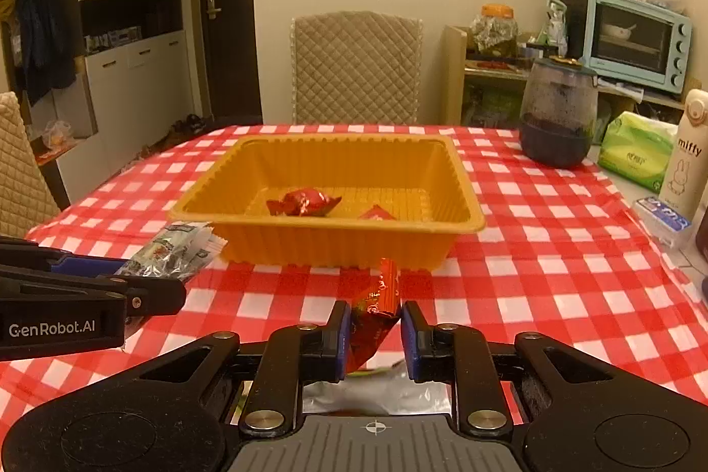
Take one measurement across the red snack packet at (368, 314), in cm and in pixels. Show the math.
Actual size: about 1.6 cm
Endpoints: (353, 305), (390, 329)
Apparent size = sqrt((390 - 353)^2 + (329 - 305)^2) = 44 px
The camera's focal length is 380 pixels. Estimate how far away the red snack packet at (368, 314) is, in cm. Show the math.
Depth = focal length * actual size / apparent size = 380 * 1.6 / 44 = 13.8 cm
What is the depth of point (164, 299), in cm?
16.3
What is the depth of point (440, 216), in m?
0.402
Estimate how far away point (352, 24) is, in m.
1.126
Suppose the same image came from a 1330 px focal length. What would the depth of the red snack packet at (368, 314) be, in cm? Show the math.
Depth = focal length * actual size / apparent size = 1330 * 1.6 / 44 = 48.4 cm
